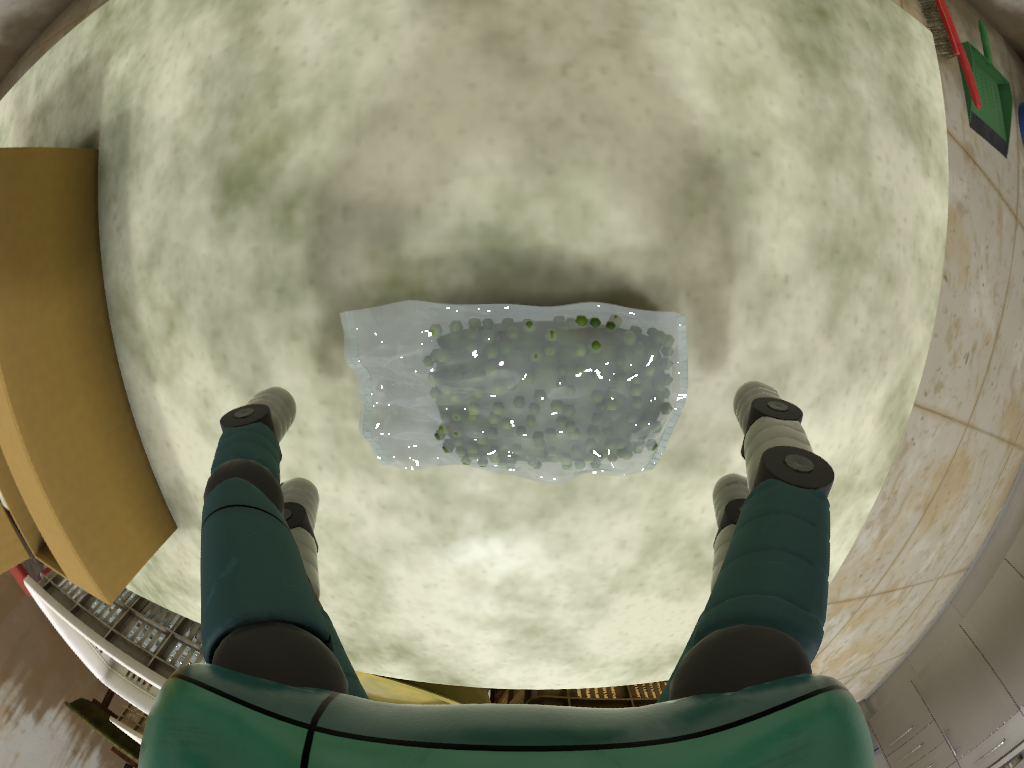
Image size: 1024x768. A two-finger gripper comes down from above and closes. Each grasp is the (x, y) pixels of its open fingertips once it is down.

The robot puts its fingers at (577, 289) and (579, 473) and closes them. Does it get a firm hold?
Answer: Yes

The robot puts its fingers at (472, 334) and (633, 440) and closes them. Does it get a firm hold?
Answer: No

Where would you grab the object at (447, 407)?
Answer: [[549, 278], [551, 483]]

